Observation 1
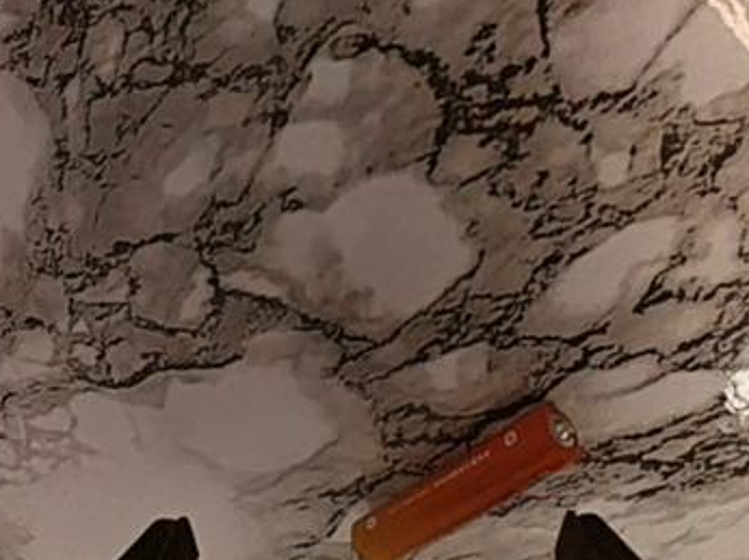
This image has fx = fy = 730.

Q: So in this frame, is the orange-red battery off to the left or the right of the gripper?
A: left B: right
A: B
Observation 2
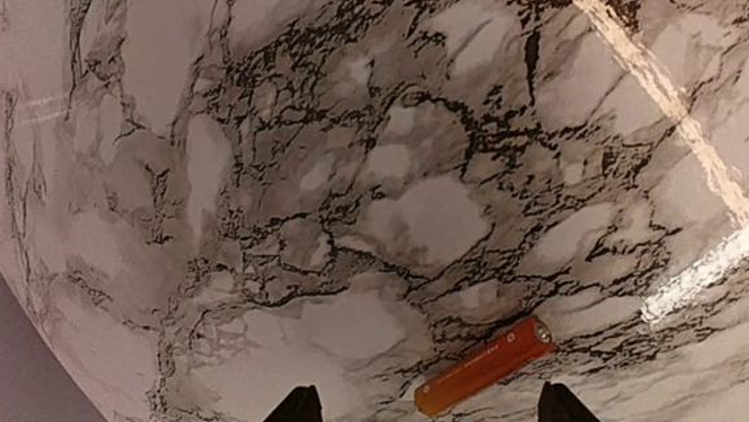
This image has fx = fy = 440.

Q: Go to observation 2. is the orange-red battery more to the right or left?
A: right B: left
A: A
